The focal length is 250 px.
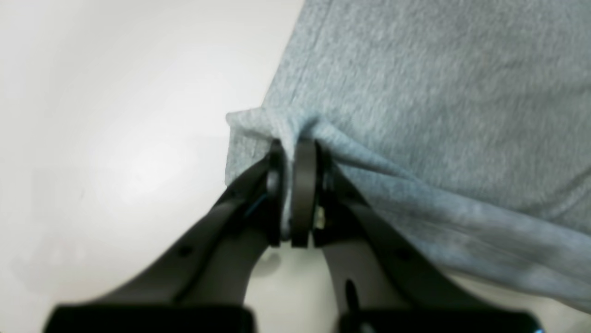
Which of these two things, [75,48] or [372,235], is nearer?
[372,235]

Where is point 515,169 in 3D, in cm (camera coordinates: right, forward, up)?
(20.5, 23.8, 0.0)

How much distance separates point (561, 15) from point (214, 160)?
0.379 metres

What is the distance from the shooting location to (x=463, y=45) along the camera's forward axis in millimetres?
234

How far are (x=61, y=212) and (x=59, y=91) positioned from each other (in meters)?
0.086

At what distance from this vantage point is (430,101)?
22.5cm

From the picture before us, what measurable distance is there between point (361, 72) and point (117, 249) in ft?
0.787

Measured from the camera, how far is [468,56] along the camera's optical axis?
0.235 metres

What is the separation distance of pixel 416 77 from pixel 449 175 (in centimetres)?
9.3

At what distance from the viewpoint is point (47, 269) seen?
0.180 m

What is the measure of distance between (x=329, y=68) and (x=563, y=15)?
0.266 meters

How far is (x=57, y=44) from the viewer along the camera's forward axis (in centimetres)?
17.3

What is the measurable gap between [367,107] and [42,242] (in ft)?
0.883

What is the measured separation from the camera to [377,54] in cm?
21.9

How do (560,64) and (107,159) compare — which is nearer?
(107,159)

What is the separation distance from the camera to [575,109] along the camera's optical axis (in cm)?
25.8

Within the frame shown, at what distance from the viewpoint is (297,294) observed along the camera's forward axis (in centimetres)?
21.5

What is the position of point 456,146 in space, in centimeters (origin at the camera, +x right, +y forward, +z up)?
(14.4, 23.0, 2.1)

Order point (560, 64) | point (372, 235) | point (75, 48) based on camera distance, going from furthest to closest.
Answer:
point (560, 64) > point (75, 48) > point (372, 235)

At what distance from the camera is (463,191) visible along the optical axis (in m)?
0.232

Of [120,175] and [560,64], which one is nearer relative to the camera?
[120,175]

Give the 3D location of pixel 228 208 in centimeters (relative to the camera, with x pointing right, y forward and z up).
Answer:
(-2.3, 8.1, -1.3)

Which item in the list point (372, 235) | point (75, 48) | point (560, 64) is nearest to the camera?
point (372, 235)
